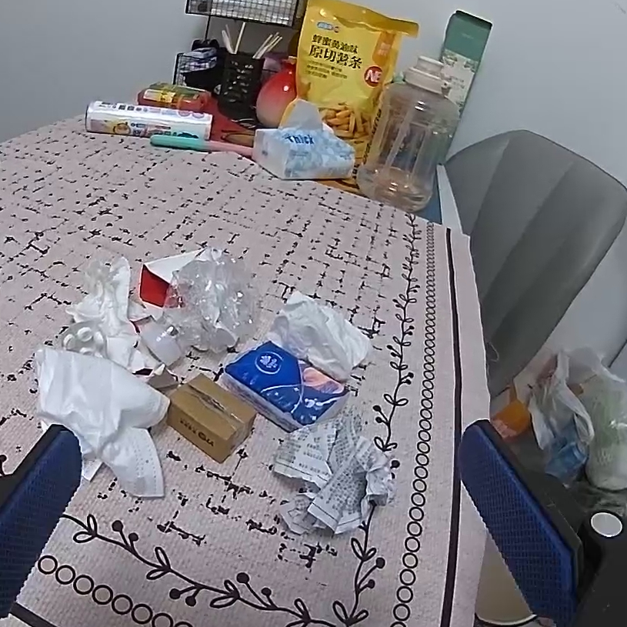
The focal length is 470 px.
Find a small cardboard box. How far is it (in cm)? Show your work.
Location: (211, 418)
Edge pixels: (188, 440), (226, 388)
Size in the image = √((226 − 188)² + (440 − 388)²) = 64 px
Real size ≈ 4.0 cm
Depth = focal length × real size ÷ size in the image = 470 × 4.0 ÷ 64 = 29.4 cm
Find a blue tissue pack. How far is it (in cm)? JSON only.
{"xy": [288, 384], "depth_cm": 31.0}
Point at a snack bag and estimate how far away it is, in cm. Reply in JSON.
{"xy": [354, 65], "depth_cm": 75.3}
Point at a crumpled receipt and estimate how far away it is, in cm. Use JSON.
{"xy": [335, 480], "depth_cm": 22.3}
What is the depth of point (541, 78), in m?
0.877
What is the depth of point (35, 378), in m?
0.290
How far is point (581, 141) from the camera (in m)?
0.912
